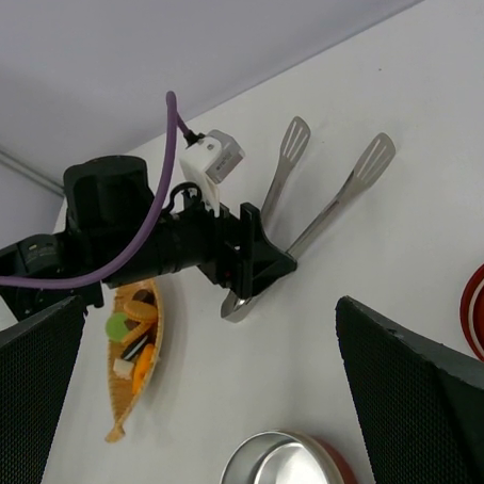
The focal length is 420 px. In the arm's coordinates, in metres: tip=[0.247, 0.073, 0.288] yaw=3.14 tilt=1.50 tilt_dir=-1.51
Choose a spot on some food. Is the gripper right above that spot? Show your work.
Food: at (135, 344)
Going straight down, the gripper lands at: (430, 425)
Gap right in the picture ≈ -0.324 m
Gap up in the picture ≈ 0.135 m
Picture right, in the arm's axes = (cos(yaw), sin(yaw)) = (cos(3.14), sin(3.14)) = (-1.000, 0.002)
Picture up, in the arm's axes = (-sin(yaw), cos(yaw)) = (-0.002, -1.000)
Move = gap right × picture right + gap up × picture up = -0.324 × (-1.000, 0.002) + 0.135 × (-0.002, -1.000) = (0.324, -0.136) m
New position = tip + move = (0.247, 0.073) + (0.324, -0.136) = (0.571, -0.063) m
Distance to move = √(0.324² + (-0.136)²) = 0.351 m
Lined up (within 0.02 m)? 0.351 ≥ 0.02, so no
